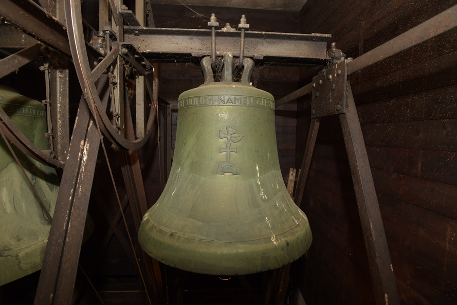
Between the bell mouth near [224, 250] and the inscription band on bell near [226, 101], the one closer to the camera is the bell mouth.
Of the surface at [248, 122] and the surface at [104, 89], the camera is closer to the surface at [248, 122].
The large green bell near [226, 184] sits 1.5 metres from the camera.
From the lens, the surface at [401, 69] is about 2.1 metres away.
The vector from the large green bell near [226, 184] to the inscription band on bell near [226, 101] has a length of 0.5 metres.
